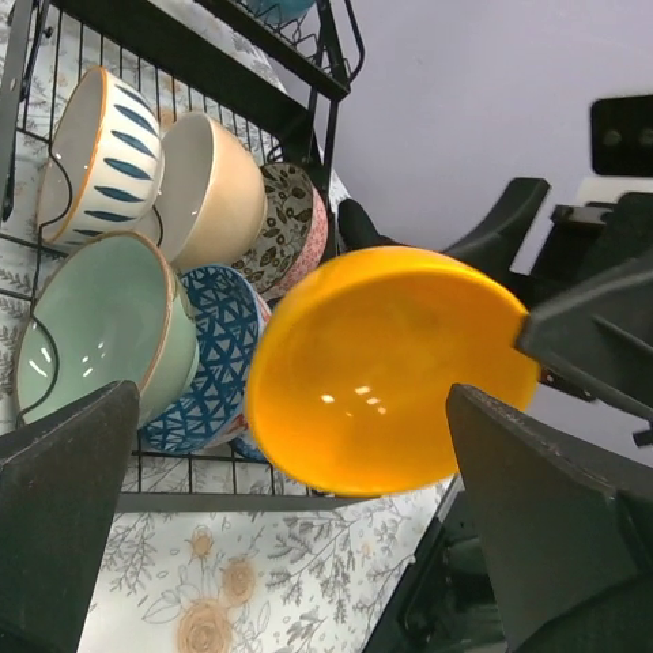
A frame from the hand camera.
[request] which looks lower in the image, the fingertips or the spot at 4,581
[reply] the spot at 4,581
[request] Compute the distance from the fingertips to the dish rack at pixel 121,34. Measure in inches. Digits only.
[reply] 17.4
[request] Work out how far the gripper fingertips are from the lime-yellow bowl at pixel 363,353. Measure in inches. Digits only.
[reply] 3.2
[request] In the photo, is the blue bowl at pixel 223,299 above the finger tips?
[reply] yes
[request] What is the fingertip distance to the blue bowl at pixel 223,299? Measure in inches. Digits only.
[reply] 8.5
